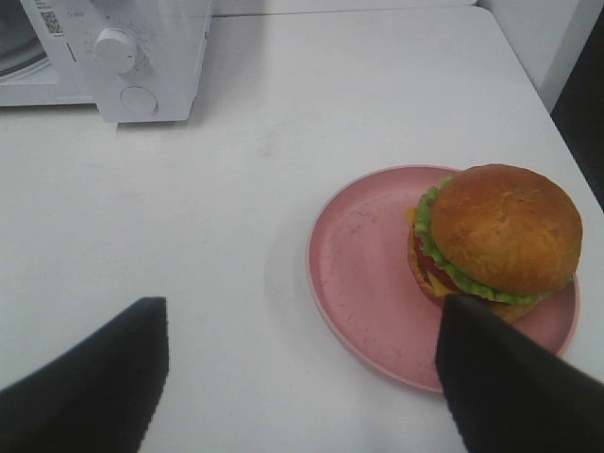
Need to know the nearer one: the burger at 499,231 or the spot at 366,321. The burger at 499,231.
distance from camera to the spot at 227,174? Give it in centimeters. Roughly 48.6 centimeters.
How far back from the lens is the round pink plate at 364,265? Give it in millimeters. Roughly 397 millimeters.
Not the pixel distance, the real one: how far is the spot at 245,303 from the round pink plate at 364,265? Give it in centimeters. Roughly 10.4 centimeters.
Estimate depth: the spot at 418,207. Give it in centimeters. Roughly 36.7 centimeters.
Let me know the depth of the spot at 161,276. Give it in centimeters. Roughly 40.8 centimeters.
